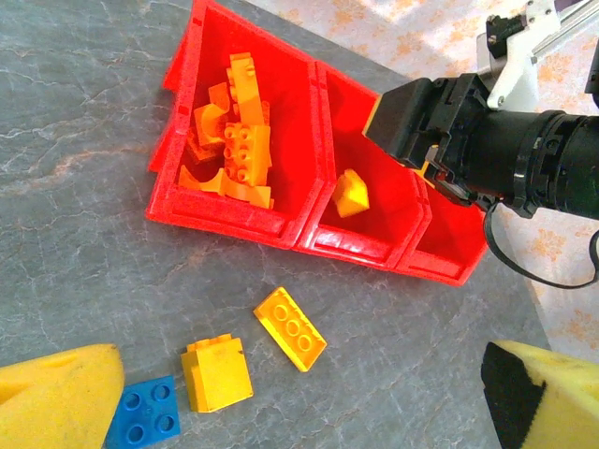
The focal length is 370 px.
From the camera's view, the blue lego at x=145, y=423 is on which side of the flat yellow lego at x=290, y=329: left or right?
left

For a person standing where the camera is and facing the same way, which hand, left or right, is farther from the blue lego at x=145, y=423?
right

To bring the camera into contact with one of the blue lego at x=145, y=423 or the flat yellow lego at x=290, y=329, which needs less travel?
the blue lego

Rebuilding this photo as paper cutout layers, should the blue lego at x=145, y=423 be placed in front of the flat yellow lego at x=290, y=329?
yes

